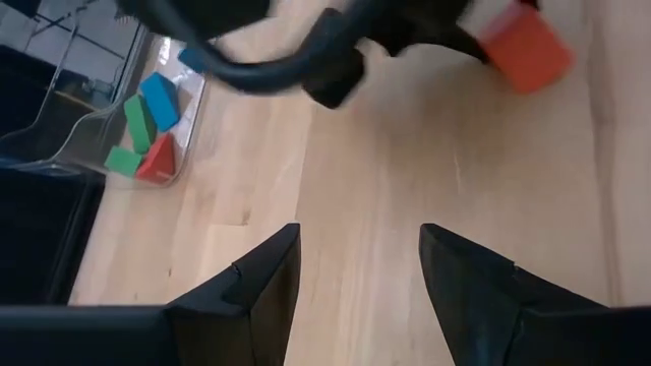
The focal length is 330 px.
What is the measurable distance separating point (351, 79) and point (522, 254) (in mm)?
134

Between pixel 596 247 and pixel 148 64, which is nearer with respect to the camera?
pixel 596 247

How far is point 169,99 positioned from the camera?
14.78 inches

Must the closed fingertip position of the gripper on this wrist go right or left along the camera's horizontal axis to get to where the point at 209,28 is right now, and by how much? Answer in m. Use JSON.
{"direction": "left", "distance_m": 0.049}

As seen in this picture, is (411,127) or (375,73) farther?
(375,73)

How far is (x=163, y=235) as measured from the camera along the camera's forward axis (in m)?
0.33

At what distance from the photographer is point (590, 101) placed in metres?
0.18

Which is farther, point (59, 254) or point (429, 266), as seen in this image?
point (59, 254)

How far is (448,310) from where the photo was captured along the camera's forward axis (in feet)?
0.28

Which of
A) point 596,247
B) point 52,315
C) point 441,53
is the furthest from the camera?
point 441,53

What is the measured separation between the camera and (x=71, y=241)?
0.38m

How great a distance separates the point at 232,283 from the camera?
6.5 centimetres

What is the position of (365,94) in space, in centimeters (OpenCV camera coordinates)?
(2.9, -7.3, 25.9)

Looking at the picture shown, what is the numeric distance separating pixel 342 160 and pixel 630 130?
0.548 ft

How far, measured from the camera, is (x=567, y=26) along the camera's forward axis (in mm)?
200

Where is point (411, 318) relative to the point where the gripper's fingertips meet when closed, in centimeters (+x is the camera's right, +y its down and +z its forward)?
(3.9, 5.8, 8.3)

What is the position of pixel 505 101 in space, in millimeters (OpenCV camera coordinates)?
(110, -54, 204)

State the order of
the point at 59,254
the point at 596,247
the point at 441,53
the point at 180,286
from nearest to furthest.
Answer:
the point at 596,247 < the point at 441,53 < the point at 180,286 < the point at 59,254

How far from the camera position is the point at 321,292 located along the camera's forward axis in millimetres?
225

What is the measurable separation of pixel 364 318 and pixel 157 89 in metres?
0.34

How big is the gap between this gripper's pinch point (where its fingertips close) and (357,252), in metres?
0.12

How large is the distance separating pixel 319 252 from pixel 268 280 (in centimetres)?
16.9

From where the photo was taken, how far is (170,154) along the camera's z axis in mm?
354

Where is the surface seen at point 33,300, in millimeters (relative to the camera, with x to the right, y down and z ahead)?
(-325, 125, 359)

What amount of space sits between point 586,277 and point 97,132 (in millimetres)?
503

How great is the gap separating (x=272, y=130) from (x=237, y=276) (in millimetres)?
241

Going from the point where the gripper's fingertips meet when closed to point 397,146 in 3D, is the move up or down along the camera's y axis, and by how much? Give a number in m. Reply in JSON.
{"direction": "up", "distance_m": 0.047}
